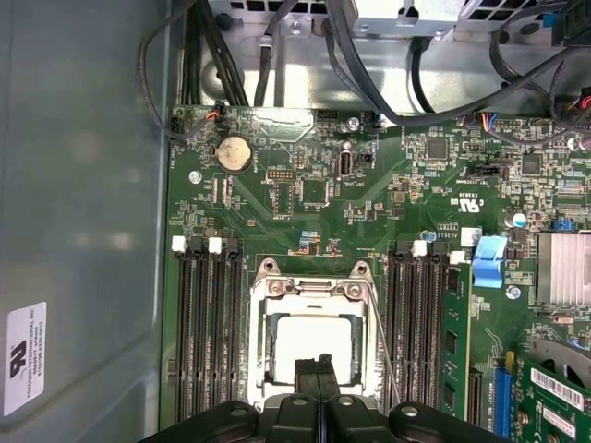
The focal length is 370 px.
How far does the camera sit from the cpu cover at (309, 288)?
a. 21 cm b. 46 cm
a
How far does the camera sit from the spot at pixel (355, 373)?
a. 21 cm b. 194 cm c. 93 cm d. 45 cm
a
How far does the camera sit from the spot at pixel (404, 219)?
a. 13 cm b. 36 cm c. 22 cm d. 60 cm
c
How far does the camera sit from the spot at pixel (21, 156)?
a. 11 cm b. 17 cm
a
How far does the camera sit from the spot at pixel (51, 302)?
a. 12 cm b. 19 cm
a
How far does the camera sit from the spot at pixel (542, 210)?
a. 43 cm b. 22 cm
b
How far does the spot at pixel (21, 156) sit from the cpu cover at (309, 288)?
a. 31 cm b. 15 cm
b
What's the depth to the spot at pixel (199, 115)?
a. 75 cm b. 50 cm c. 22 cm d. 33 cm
c
